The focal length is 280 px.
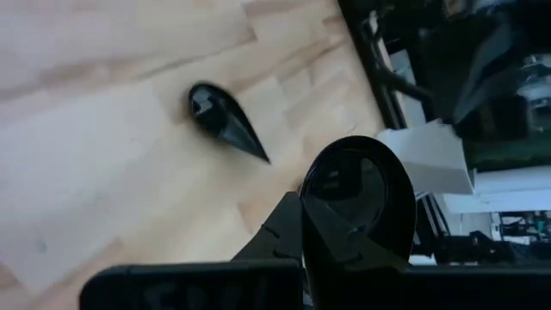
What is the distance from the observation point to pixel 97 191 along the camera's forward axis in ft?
0.586

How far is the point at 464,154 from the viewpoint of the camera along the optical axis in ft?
1.467

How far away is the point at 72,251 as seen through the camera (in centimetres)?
16.4

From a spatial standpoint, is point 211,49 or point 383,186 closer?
point 383,186

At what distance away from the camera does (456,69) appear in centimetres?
20.2

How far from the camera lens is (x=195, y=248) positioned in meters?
0.222

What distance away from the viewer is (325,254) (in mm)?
70

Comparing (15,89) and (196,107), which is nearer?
(15,89)

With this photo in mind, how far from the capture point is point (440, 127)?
18.01 inches

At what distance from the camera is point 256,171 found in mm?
288

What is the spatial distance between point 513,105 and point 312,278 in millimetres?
266

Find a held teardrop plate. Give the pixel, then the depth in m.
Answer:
(362,194), 0.132 m

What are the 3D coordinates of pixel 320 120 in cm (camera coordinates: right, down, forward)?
(6.1, -5.3, 39.7)

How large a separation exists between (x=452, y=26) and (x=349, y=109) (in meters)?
0.263

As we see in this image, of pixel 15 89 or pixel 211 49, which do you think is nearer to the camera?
pixel 15 89

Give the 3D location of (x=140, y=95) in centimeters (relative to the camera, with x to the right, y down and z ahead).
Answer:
(-10.4, -4.7, 21.1)

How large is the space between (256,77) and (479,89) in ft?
0.683

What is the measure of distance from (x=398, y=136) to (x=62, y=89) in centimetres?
48.8
